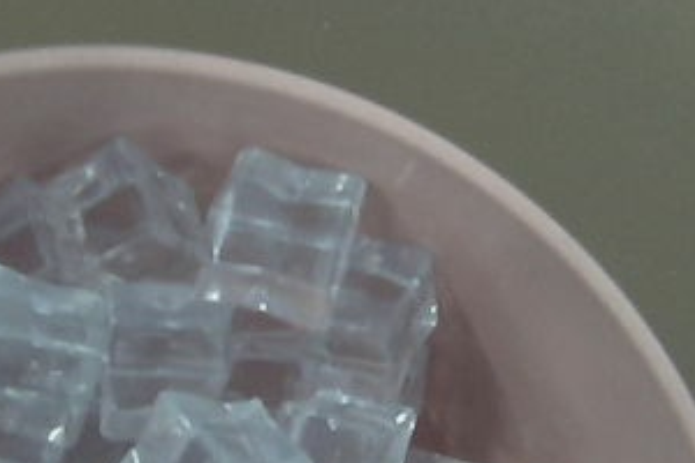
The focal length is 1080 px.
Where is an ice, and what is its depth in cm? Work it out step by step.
Location: (283, 216)
Opposite edges: (258, 309), (297, 166)
Size in pixels = sqrt((297 - 258)^2 + (309 - 166)^2) = 148 px
True size: about 2.6 cm
Distance from the camera = focal length * true size / size in pixels = 1080 * 2.6 / 148 = 19.0 cm
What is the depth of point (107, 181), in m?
0.18
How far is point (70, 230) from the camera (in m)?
0.18
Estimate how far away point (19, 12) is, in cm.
26.2
